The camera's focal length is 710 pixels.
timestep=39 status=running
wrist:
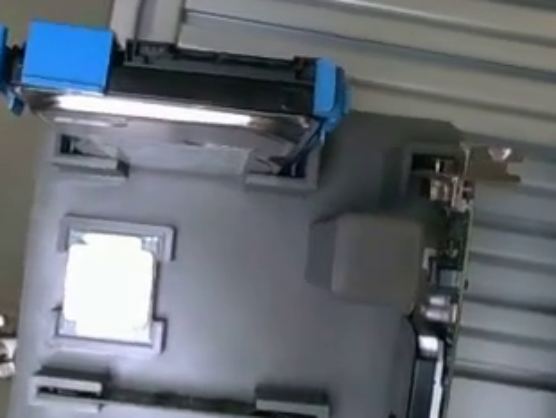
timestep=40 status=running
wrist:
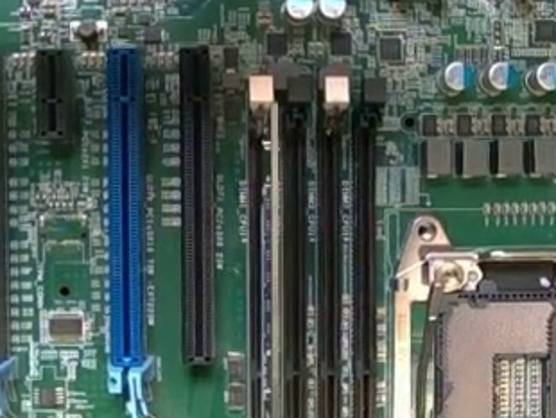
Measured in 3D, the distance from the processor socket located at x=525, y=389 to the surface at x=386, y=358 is 4.3 centimeters.
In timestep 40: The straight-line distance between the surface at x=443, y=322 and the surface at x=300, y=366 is 4.4 centimeters.
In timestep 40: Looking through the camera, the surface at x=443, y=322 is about 21.3 centimeters away.
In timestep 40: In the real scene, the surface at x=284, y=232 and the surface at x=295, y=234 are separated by 0.3 centimeters, point to point.
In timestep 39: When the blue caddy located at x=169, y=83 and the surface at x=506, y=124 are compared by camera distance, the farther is the surface at x=506, y=124.
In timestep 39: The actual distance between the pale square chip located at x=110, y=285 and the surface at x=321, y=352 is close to 11.3 centimeters.
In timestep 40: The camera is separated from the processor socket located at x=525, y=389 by 21.6 centimeters.
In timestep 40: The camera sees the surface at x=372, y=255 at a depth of 21.0 centimeters.
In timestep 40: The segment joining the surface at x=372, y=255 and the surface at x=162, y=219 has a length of 6.2 centimeters.
